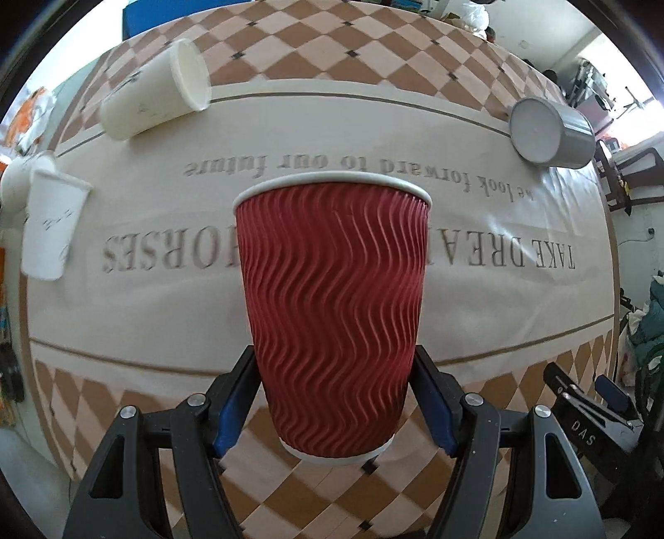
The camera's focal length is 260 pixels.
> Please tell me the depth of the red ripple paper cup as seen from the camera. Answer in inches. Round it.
Around 3 inches.
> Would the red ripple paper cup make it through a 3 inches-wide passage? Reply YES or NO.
YES
